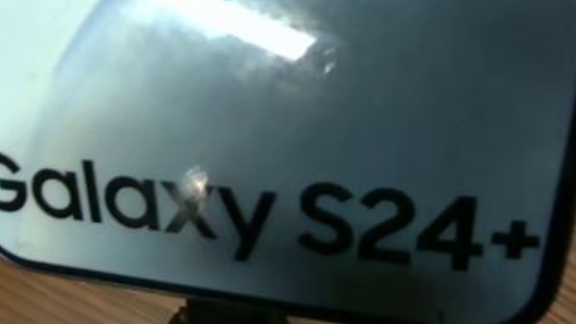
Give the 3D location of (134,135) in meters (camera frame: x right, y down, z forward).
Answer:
(-0.018, -0.003, 0.059)

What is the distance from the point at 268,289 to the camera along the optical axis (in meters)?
0.064

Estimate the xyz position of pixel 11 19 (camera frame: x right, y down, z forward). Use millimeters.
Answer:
(-32, -16, 57)

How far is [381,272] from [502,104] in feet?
0.074

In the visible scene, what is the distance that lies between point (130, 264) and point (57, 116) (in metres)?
0.021

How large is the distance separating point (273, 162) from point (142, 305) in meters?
0.212

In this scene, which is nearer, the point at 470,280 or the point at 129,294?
the point at 470,280

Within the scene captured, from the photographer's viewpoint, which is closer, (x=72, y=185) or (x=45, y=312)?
(x=72, y=185)

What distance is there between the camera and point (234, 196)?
2.37 inches

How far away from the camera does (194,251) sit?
2.51 inches

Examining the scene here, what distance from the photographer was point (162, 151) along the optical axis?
60 mm

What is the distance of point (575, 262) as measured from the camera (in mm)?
224

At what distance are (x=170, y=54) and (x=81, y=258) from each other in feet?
0.101

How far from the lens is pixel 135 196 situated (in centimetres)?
6.2

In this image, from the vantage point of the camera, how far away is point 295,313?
6.5 centimetres

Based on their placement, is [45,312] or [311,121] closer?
[311,121]

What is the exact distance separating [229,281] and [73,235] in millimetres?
22

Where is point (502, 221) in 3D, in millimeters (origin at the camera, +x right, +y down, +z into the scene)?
(23, 6, 57)

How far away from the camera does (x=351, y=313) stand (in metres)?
0.063

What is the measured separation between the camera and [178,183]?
6.1 centimetres

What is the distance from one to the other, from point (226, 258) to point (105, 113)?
2.3 centimetres
